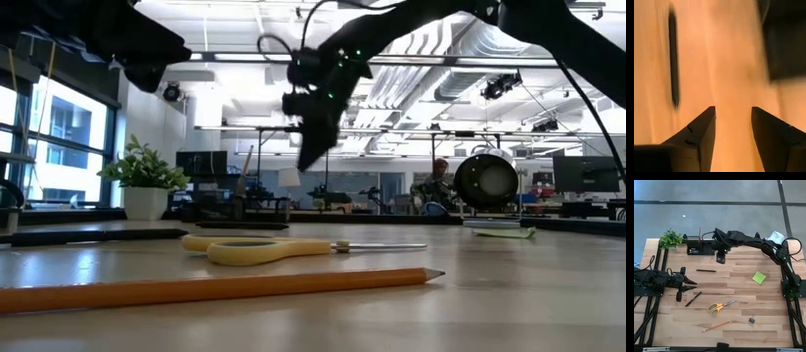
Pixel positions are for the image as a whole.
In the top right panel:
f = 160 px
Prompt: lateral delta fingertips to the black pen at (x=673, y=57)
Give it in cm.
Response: 7.6 cm to the left.

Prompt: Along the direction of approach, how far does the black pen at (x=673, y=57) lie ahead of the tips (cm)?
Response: ~11.8 cm.

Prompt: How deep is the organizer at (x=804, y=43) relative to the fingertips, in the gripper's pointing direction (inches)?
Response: ~4.9 in.

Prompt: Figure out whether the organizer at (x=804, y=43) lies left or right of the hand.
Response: Right.

